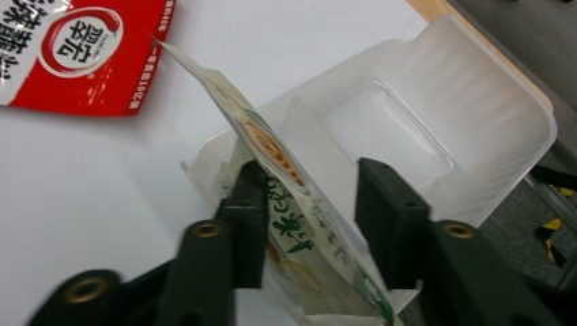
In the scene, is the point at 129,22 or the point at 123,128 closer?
the point at 123,128

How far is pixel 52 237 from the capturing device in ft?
0.67

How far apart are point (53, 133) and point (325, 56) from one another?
9.99 inches

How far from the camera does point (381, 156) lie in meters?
0.28

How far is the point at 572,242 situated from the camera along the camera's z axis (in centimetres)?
102.7

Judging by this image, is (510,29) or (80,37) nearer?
(80,37)

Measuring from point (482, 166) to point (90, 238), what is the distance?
325mm

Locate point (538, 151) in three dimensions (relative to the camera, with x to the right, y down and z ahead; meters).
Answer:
(0.172, -0.008, 0.202)

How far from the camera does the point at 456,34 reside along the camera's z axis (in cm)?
23.4

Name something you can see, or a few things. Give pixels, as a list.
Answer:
- pale green-printed sachet (272, 169)

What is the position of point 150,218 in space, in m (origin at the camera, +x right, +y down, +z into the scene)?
(-0.103, 0.041, 0.220)

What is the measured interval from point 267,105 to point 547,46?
1704 millimetres

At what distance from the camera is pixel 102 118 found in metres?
0.24

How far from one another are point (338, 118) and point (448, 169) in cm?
11.6

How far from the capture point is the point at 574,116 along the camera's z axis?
4.034 feet

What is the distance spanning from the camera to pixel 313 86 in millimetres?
293

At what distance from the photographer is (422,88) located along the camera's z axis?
0.922ft

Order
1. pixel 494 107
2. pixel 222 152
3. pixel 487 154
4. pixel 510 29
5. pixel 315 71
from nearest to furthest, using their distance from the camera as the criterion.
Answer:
pixel 222 152 → pixel 494 107 → pixel 487 154 → pixel 315 71 → pixel 510 29
